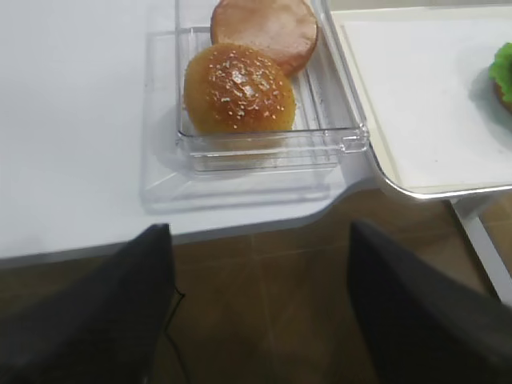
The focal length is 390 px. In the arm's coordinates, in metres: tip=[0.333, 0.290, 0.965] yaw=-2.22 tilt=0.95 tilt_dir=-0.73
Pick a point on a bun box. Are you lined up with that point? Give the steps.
Bun box: at (264, 136)
Going straight down, the gripper lands at: (234, 345)
Gap right in the picture ~ 0.015 m
Gap up in the picture ~ 0.123 m
Picture right, in the arm's axes = (cos(yaw), sin(yaw)) = (cos(-2.22), sin(-2.22)) = (-0.605, -0.797)
Picture up, in the arm's axes = (-sin(yaw), cos(yaw)) = (0.797, -0.605)
Move = gap right * picture right + gap up * picture up = 0.015 * (-0.605, -0.797) + 0.123 * (0.797, -0.605) = (0.089, -0.086) m
New position = tip + move = (0.333, 0.290) + (0.089, -0.086) = (0.422, 0.204) m
Length of the move = sqrt(0.089**2 + (-0.086)**2) = 0.124 m
Lined up (within 0.02 m)? 0.124 >= 0.02, so no
